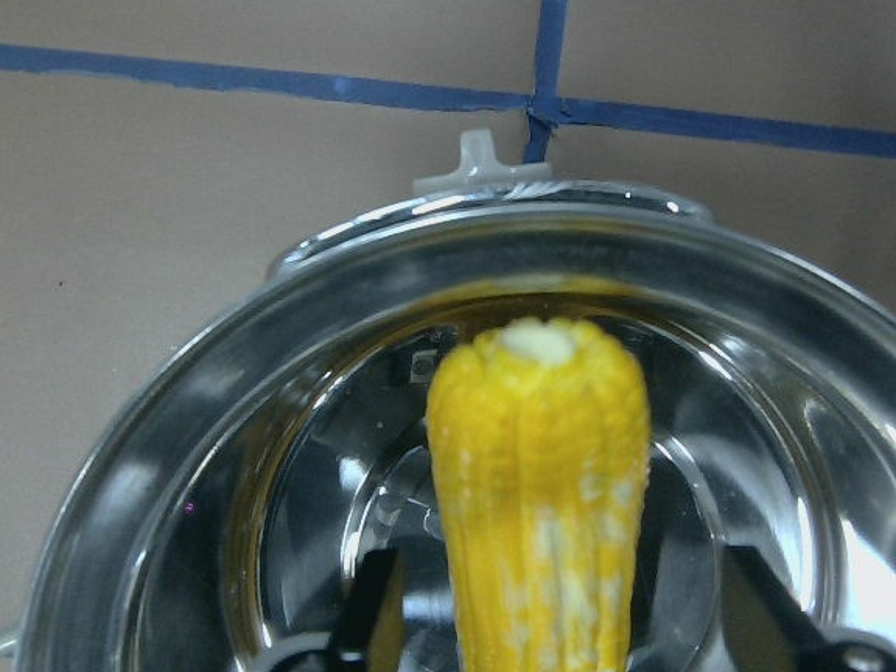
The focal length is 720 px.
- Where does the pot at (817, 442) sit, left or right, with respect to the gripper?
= right
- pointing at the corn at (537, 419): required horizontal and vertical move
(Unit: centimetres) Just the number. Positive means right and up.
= [-0.3, 2.9]
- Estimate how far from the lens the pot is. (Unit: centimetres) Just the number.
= 21.1
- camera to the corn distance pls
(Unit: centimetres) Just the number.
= 18.7
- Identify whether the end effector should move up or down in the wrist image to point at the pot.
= up
